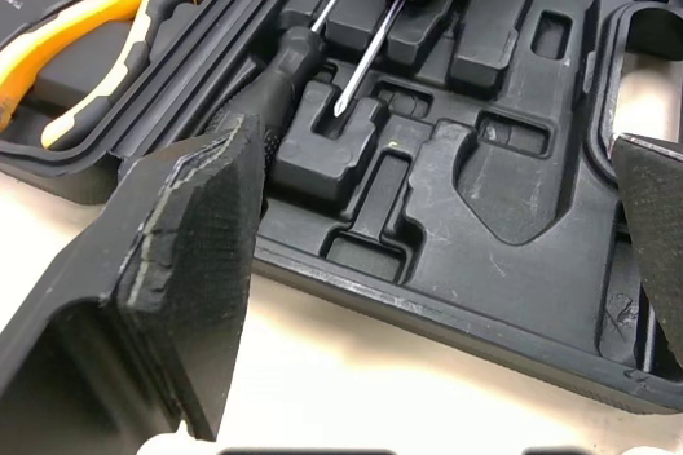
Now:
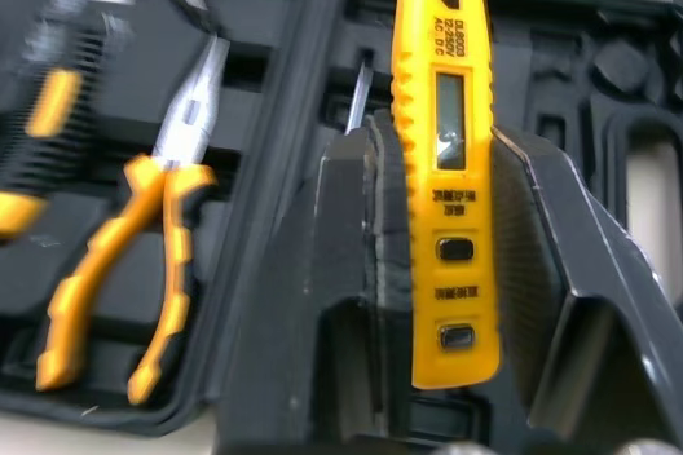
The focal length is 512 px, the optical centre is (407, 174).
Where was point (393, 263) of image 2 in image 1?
on the gripper
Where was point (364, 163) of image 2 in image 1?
moved
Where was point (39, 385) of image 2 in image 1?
out of view
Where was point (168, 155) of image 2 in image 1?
out of view
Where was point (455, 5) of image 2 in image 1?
moved
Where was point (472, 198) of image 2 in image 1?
out of view
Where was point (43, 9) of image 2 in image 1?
out of view
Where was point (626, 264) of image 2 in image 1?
on the gripper
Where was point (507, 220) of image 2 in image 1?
on the gripper
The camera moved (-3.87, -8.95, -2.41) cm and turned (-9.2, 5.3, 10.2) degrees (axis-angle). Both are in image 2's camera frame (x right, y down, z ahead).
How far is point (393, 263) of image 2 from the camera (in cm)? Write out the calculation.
In image 1: it moves with the camera, so can't triangulate
Depth by eye ≈ 6.1 cm
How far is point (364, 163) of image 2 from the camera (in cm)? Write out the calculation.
In image 1: it moved, so can't triangulate
Depth by eye ≈ 7.5 cm
